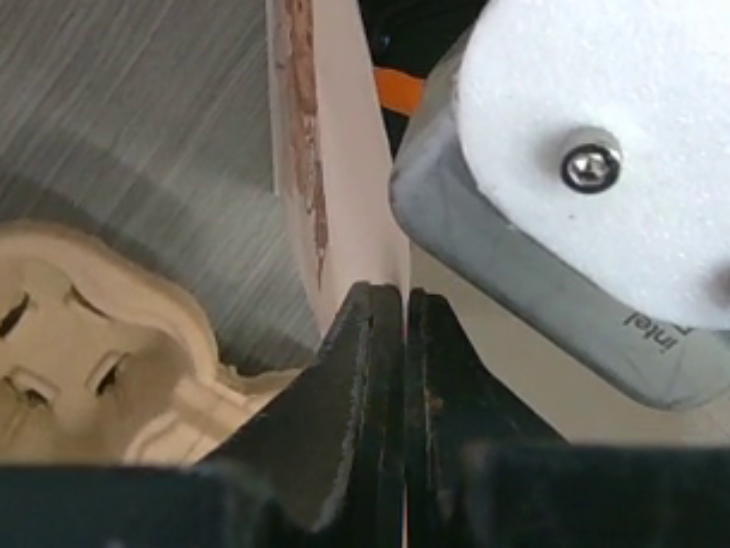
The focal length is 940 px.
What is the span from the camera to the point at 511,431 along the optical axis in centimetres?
8.8

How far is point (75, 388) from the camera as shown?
0.38 m

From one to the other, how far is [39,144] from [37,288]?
0.06m

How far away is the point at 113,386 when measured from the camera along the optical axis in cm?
38.2

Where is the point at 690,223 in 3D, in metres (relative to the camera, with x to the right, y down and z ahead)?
(0.028, -0.004, 0.079)

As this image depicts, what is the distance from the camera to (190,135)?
37.3 cm

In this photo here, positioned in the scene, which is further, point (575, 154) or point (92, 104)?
point (92, 104)

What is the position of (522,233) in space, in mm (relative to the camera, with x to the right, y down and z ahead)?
(14, -4, 83)

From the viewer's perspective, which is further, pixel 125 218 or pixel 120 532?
pixel 125 218

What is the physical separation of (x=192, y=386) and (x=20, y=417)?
72mm

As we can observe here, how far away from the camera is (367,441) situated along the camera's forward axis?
89mm

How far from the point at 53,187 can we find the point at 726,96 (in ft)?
1.10

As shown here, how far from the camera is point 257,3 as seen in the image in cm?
36.2

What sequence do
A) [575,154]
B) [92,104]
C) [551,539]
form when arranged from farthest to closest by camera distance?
[92,104] > [575,154] > [551,539]

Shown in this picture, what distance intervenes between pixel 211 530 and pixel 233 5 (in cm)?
34.8

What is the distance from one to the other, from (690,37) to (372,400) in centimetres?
4.9

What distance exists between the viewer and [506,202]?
3.18 inches

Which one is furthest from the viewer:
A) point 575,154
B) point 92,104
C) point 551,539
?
point 92,104

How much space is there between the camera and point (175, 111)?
14.55 inches

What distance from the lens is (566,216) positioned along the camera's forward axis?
0.08m

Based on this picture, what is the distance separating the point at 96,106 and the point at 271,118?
6.7 centimetres

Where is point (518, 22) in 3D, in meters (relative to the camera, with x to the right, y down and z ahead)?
(0.012, -0.020, 0.074)
